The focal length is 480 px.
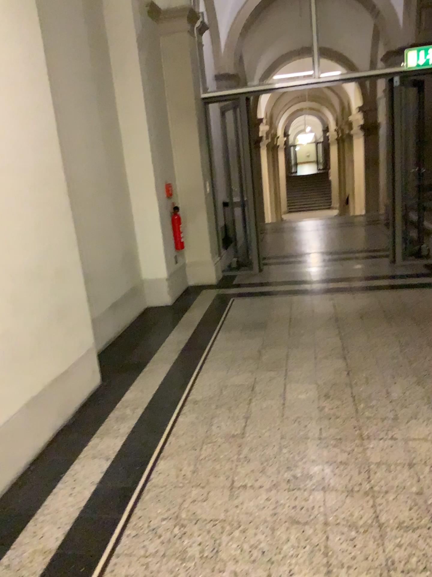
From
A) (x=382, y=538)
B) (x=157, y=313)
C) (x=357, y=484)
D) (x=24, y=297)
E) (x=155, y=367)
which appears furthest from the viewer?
(x=157, y=313)

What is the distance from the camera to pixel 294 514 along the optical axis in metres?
1.95

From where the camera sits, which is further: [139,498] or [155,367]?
[155,367]

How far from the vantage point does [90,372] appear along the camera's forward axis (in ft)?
10.7

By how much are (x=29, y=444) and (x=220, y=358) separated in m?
1.53

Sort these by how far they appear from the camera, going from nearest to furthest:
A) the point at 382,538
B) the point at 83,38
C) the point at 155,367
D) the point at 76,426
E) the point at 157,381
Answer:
the point at 382,538 < the point at 76,426 < the point at 157,381 < the point at 155,367 < the point at 83,38

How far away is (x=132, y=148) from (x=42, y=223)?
2251mm

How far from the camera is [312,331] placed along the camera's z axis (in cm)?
396

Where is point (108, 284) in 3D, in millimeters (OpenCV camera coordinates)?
(-977, 17, 4371)

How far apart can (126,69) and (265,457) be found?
12.7 feet

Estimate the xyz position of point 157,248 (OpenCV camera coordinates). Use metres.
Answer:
(-0.60, -0.36, 4.99)

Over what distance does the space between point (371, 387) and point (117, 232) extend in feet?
9.26

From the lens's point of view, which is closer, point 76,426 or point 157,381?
point 76,426

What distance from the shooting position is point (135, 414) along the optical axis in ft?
9.41

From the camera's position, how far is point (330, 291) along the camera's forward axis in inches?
195

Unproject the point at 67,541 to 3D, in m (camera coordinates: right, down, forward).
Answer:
(-0.59, 1.03, 1.91)

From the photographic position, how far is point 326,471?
2.19 metres

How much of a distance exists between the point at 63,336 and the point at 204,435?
3.49 ft

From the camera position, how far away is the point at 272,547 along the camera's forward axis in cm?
179

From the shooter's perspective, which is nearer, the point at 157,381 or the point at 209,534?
the point at 209,534

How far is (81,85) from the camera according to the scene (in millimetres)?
3932

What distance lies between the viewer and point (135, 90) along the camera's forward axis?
473cm

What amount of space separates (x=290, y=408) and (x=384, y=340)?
49.1 inches
